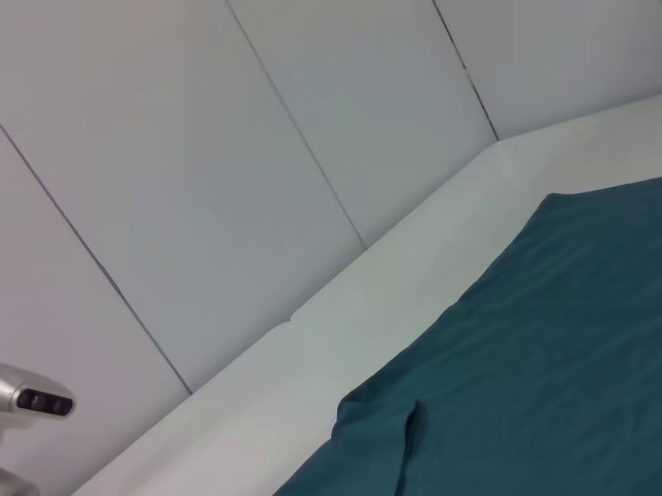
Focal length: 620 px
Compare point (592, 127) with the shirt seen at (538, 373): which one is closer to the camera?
the shirt seen at (538, 373)
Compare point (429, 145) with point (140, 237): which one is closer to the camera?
point (140, 237)
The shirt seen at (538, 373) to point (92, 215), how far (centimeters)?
63.1 centimeters
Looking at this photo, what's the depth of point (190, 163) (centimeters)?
93.9 centimeters
